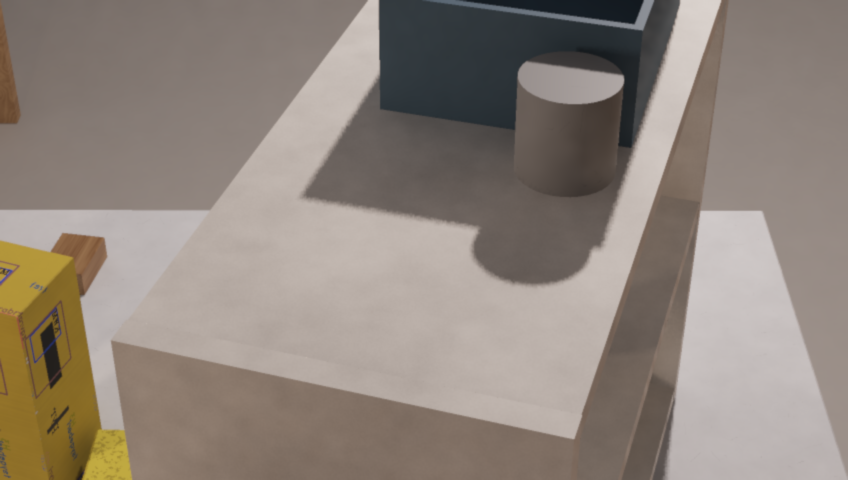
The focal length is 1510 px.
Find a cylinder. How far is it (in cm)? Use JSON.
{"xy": [567, 123], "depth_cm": 77.8}
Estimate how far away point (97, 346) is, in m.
1.30
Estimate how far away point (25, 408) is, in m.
1.09
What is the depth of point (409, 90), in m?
0.86
